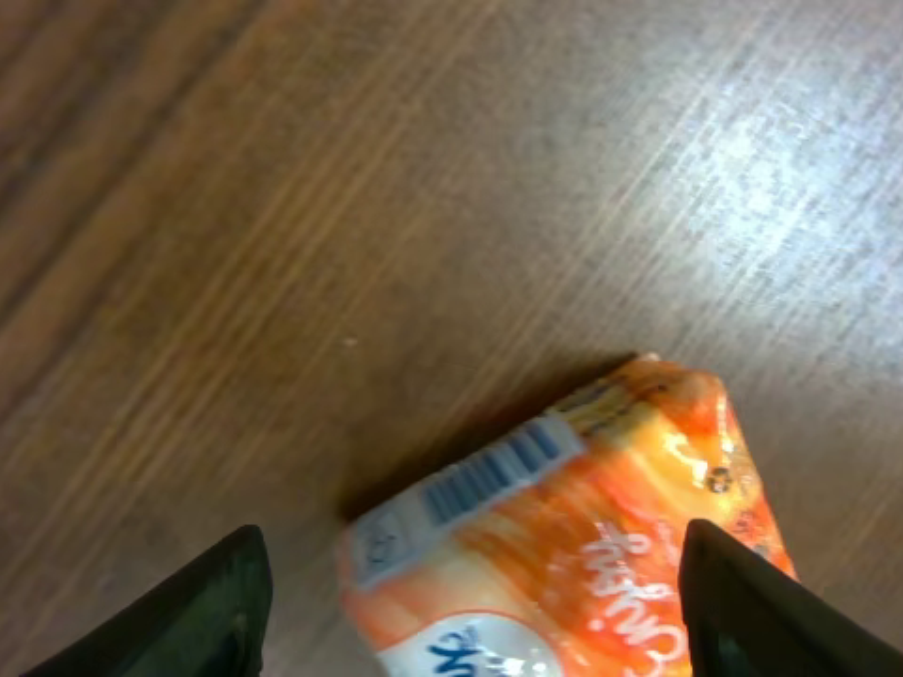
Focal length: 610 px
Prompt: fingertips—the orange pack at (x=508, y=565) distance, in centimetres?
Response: 0.7

